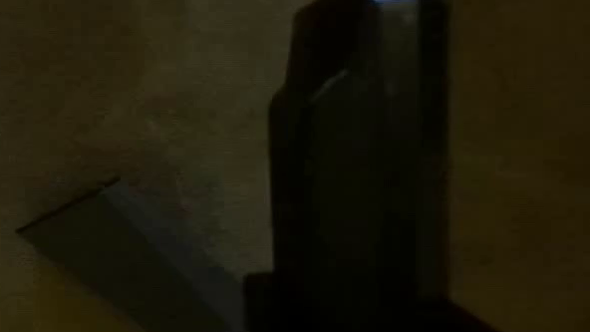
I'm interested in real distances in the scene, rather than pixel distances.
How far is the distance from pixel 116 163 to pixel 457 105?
0.125 meters

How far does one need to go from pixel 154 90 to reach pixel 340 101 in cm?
13.6

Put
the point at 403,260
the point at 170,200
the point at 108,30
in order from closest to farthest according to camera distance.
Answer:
1. the point at 403,260
2. the point at 108,30
3. the point at 170,200

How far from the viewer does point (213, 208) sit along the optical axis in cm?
27.9

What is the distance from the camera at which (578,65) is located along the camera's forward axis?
0.268 m

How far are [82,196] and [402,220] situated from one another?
0.551ft

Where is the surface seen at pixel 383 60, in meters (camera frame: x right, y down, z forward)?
(0.015, -0.018, 0.133)

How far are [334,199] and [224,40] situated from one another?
0.130 meters

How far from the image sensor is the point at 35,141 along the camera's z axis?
25.8cm

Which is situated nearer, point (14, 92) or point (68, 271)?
point (14, 92)

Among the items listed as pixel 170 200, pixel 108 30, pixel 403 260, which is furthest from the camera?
pixel 170 200

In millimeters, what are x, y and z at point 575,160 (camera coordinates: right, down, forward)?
(103, -1, 286)

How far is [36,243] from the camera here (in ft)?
0.899

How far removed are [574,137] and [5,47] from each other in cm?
20.4

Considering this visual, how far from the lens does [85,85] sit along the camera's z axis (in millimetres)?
253

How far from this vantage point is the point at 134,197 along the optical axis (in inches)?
10.69

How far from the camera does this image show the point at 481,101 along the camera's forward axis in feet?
0.890

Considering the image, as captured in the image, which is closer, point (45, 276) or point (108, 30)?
point (108, 30)

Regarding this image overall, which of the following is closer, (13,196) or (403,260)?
(403,260)

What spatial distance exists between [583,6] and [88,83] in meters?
0.167

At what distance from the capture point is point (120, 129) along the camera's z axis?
262 millimetres

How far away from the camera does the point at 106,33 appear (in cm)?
24.6

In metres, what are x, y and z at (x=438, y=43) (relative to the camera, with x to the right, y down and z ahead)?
(0.025, -0.021, 0.134)
